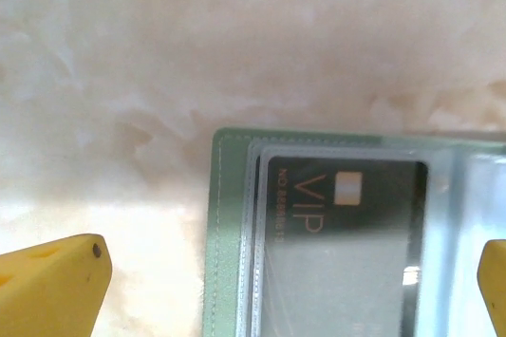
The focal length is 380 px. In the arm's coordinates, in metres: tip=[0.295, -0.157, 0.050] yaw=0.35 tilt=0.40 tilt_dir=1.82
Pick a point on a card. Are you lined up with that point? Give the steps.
Card: at (295, 262)
Going straight down, the gripper lands at: (289, 209)
Error right in the picture ~ 0.003 m
Error up in the picture ~ -0.019 m
Picture right, in the arm's axes = (cos(yaw), sin(yaw)) = (cos(0.35), sin(0.35)) = (0.939, 0.343)
Picture up, in the arm's axes = (-sin(yaw), cos(yaw)) = (-0.343, 0.939)
Move = error right * picture right + error up * picture up = 0.003 * (0.939, 0.343) + (-0.019) * (-0.343, 0.939) = (0.009, -0.017) m
Goal = tip + move = (0.295, -0.157) + (0.009, -0.017) = (0.304, -0.174) m
Length of the move = sqrt(0.009**2 + (-0.017)**2) = 0.019 m
Lined up (within 0.02 m)? 0.019 < 0.02, so yes
